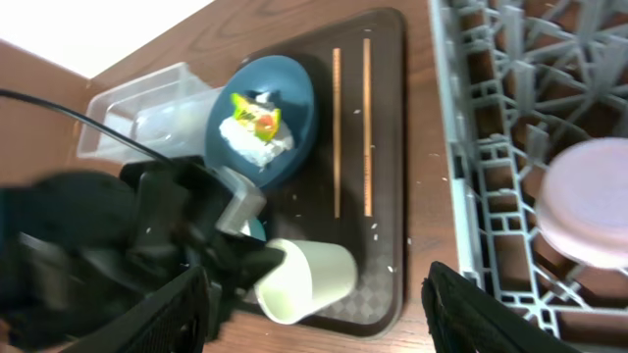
If this picture were projected onto a screen, which side would the pale pinkish cup at pixel x=581, y=207 be on for the audience in front: left or right?
right
Would a rule saying the gripper must be to the right of the pale pinkish cup at pixel x=581, y=207, in the camera's view, be satisfied?
no
